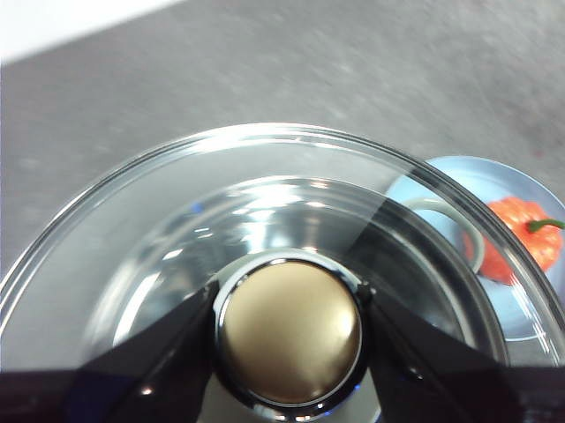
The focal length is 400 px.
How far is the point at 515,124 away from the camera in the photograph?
0.506 metres

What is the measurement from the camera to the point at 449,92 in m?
0.536

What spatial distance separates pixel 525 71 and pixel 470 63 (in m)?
0.076

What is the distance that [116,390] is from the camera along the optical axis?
6.5 cm

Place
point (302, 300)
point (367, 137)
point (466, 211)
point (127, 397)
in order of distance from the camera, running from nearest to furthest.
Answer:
point (127, 397), point (302, 300), point (466, 211), point (367, 137)

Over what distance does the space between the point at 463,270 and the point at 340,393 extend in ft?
0.331

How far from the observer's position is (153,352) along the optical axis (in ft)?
0.281

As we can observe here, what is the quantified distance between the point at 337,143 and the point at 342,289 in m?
0.110

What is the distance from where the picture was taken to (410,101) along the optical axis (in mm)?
526

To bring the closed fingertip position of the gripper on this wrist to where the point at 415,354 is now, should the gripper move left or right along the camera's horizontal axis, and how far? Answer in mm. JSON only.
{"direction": "right", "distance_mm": 27}

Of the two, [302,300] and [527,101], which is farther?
[527,101]

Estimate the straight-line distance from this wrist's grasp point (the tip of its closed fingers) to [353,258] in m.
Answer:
0.060

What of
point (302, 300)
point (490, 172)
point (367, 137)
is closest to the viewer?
point (302, 300)

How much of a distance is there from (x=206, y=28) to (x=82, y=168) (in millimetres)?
288

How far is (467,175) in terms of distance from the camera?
0.452m

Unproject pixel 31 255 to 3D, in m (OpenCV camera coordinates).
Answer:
(-0.102, 0.017, 0.159)

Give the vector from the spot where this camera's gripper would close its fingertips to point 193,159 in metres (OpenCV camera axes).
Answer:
(-0.046, -0.052, 0.061)

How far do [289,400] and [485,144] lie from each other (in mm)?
477

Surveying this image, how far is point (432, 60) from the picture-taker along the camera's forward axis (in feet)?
1.870

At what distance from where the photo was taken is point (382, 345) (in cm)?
10.1

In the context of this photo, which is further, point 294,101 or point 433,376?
point 294,101

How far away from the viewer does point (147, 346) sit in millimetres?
88

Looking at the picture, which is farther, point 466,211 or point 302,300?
point 466,211

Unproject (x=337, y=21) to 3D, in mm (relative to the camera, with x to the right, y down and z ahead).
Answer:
(74, -292, 616)

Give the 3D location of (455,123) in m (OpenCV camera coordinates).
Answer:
(0.210, -0.111, 0.506)

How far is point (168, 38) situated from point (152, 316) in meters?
0.532

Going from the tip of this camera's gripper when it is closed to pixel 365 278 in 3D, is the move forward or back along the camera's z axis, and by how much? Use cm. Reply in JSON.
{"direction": "forward", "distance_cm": 5.0}
